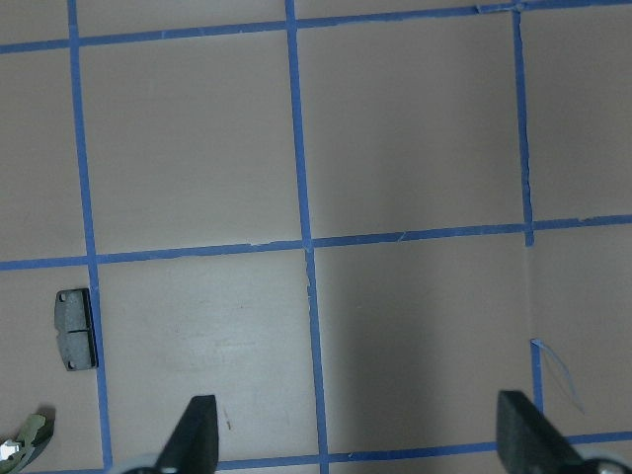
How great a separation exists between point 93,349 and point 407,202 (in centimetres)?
37.8

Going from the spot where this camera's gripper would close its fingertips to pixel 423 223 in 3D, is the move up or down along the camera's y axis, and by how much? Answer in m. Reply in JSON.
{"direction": "up", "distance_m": 0.074}

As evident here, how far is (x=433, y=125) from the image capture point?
0.50m

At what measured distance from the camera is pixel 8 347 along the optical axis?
508mm

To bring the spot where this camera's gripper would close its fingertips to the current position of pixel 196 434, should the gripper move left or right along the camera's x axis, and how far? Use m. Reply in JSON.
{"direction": "left", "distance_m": 0.045}

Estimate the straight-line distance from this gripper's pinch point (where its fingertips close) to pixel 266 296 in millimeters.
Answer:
351

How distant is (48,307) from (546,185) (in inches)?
22.20

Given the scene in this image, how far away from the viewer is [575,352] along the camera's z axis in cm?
50.2

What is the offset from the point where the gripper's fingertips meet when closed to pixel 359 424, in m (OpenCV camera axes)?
(0.033, 0.147, 0.346)

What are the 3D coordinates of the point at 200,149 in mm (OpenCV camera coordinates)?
(-129, -98, 502)

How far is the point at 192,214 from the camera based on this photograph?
50.3 centimetres

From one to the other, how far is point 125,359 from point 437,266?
360 millimetres

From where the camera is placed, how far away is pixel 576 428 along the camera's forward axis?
50.4cm

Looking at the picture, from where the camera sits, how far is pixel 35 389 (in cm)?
50.9

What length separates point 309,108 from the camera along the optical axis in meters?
0.50

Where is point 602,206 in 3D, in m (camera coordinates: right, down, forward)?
(0.310, -0.035, 0.499)

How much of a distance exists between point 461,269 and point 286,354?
0.21 metres

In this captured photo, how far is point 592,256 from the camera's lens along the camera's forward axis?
0.50 metres

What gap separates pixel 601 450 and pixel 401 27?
1.692ft

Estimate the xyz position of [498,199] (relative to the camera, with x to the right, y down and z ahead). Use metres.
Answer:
(0.196, -0.042, 0.500)

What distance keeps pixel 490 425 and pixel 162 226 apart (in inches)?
16.63

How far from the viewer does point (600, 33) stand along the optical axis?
0.49 meters
